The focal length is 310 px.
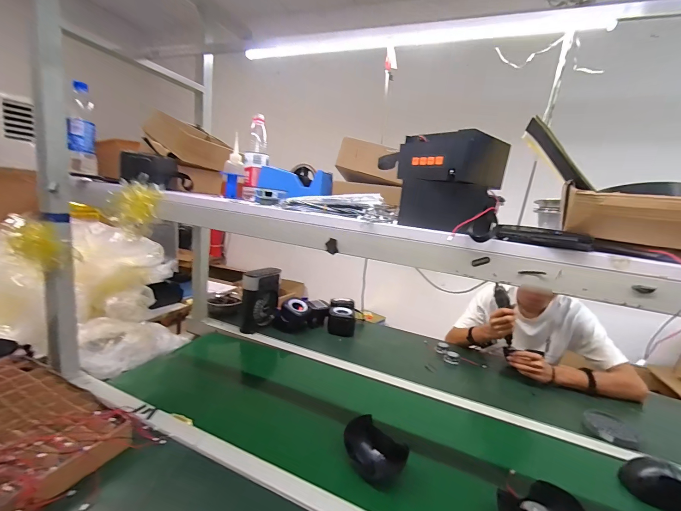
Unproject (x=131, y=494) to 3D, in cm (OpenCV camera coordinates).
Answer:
(-36.3, 41.6, 53.4)

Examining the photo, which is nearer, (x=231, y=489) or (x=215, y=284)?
(x=231, y=489)

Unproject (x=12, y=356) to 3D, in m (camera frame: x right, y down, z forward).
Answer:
(-0.935, 0.288, 0.875)

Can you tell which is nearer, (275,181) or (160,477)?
(160,477)

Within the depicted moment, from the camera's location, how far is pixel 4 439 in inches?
22.80

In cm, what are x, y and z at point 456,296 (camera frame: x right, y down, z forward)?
(92.8, 33.0, 245.2)

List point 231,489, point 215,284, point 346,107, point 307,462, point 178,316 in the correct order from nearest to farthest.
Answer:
point 231,489
point 307,462
point 346,107
point 178,316
point 215,284

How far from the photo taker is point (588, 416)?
2.808 feet

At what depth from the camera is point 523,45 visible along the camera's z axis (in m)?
0.870

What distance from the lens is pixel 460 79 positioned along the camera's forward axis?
38.47 inches

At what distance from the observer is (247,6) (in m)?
1.127

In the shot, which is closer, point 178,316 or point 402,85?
point 402,85

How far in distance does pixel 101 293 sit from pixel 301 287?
1.716 metres

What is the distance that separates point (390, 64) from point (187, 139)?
68.9 centimetres

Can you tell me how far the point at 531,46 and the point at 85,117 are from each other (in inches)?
46.45

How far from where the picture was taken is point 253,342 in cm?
121.4

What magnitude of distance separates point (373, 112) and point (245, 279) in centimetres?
74.8

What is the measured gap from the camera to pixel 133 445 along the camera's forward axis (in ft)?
2.049

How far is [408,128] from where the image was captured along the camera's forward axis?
1061 millimetres

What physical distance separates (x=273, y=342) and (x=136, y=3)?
1.120 metres

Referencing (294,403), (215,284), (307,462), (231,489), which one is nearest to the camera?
(231,489)

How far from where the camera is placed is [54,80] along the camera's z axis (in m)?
0.611

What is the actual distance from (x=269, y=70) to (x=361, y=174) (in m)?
0.757
